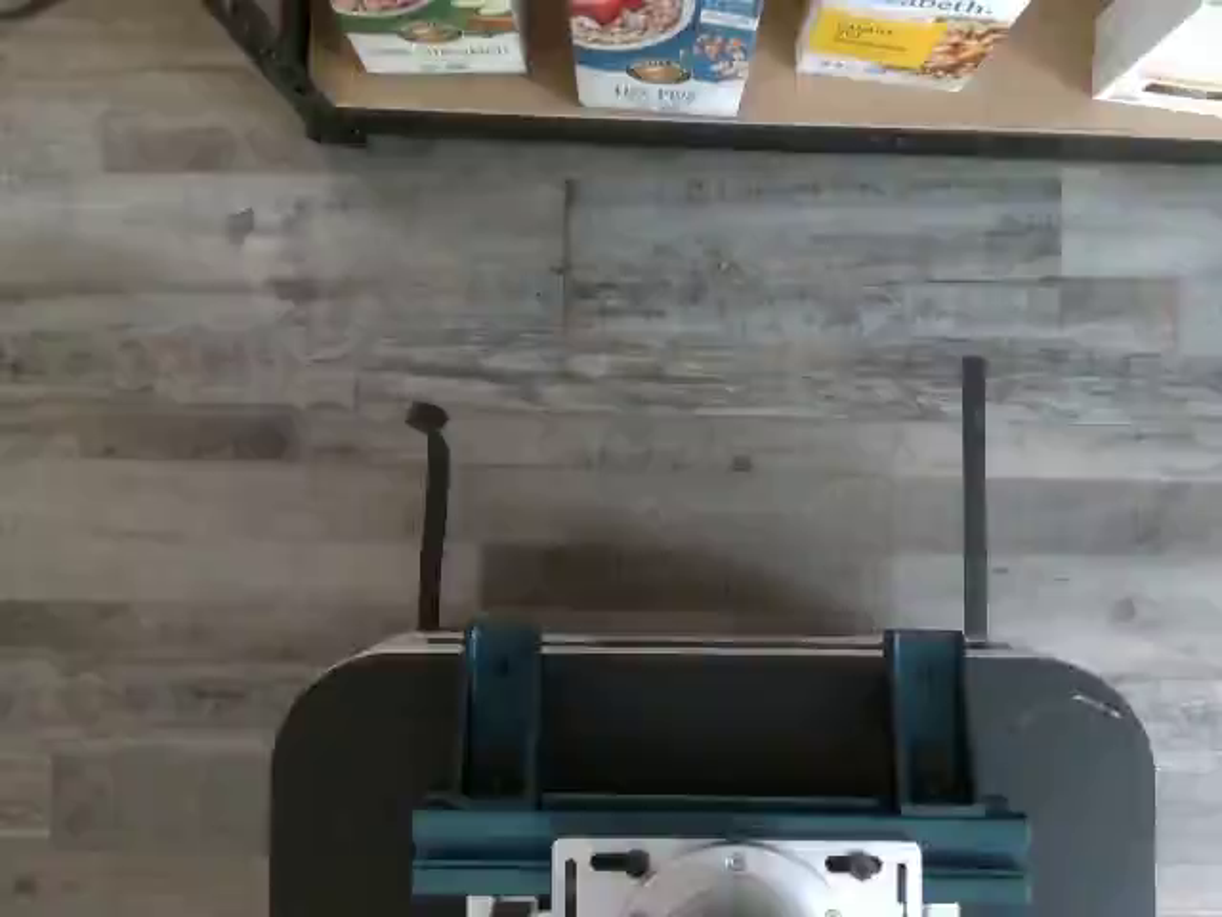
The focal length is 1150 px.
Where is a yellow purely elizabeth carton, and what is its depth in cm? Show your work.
Pixel: (913, 42)
Endpoints: (799, 45), (995, 45)
Span in the image = 995 - 799 = 196 px
Actual span ~ 14.0 cm
Depth = focal length * actual span / span in the image = 1150 * 14.0 / 196 = 82.1 cm
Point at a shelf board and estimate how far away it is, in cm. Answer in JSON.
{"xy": [1033, 90], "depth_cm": 91.3}
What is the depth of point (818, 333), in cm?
98.2
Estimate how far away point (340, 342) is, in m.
0.993
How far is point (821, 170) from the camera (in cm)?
98.6
